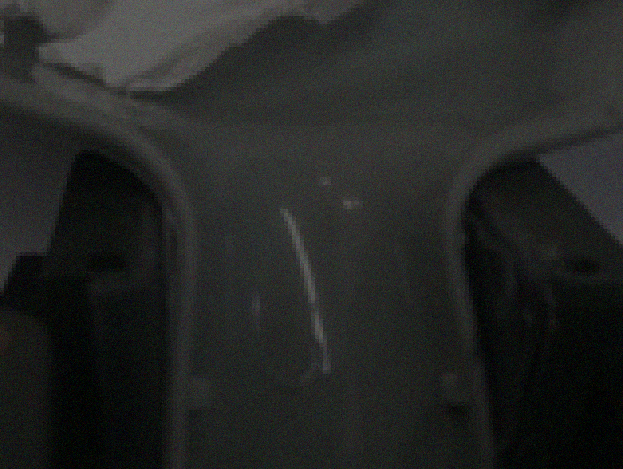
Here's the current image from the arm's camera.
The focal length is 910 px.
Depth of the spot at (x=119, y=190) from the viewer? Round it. The depth is 9 centimetres.
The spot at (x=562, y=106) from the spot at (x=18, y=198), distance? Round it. That's roughly 7 centimetres.
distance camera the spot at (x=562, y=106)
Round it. Approximately 11 centimetres.
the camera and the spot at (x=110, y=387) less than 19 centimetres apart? Yes
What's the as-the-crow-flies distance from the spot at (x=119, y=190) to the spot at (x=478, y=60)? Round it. Just about 5 centimetres.
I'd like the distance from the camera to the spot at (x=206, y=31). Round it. 10 centimetres, roughly.
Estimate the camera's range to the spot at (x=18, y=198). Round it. The spot at (x=18, y=198) sits about 11 centimetres away.
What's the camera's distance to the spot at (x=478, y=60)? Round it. The depth is 12 centimetres.
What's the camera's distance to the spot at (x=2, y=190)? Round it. Somewhere near 11 centimetres.
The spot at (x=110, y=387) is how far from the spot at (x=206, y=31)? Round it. I'd say 4 centimetres.
